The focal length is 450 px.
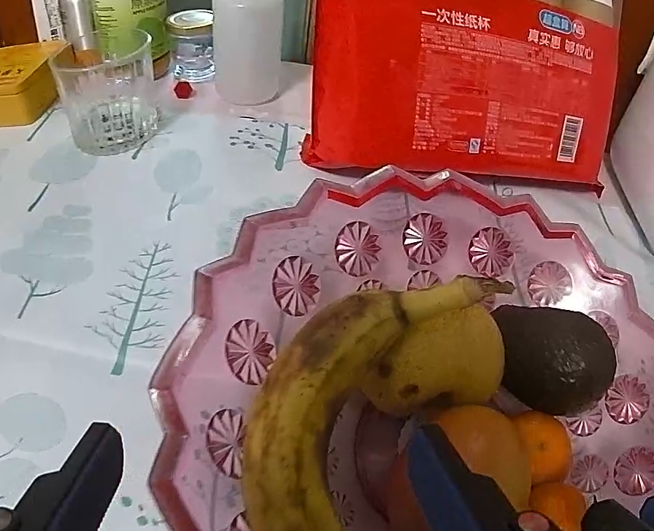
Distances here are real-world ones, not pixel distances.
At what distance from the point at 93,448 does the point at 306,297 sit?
0.145 metres

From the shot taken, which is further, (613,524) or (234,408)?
(234,408)

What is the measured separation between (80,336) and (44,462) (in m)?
0.077

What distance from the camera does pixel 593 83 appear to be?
1.025 ft

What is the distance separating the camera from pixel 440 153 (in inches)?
12.60

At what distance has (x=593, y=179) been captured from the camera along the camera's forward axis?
371mm

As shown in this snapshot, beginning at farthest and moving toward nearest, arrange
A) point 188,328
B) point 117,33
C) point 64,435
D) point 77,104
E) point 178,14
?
point 178,14
point 117,33
point 77,104
point 64,435
point 188,328

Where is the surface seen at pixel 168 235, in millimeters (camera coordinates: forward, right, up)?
(283, -104, 21)

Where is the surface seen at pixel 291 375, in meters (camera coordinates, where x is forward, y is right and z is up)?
(0.163, -0.013, -0.041)

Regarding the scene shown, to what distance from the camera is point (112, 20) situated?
33.9cm

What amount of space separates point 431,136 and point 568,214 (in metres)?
0.163

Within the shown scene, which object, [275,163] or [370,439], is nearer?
[370,439]

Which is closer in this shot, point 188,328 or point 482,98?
point 188,328

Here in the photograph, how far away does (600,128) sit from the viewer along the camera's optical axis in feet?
1.113

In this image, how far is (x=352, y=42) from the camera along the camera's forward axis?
0.273 metres

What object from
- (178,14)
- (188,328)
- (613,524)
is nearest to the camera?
(613,524)

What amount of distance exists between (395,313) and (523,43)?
248 millimetres

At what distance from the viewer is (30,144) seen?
33.0 cm

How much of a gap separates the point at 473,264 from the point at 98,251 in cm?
23.6

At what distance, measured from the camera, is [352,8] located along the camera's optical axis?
260 mm

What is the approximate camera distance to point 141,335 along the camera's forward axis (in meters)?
0.235

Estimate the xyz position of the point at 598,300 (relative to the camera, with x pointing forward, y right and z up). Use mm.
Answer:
(237, 166, -16)

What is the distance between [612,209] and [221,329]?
1.346 ft
